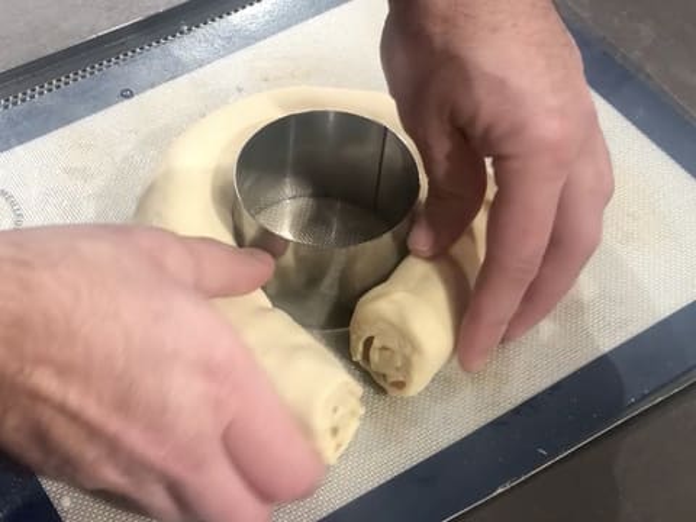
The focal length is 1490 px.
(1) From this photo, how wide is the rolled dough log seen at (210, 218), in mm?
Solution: 180mm.
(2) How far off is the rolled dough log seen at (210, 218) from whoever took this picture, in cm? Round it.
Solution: 73cm.
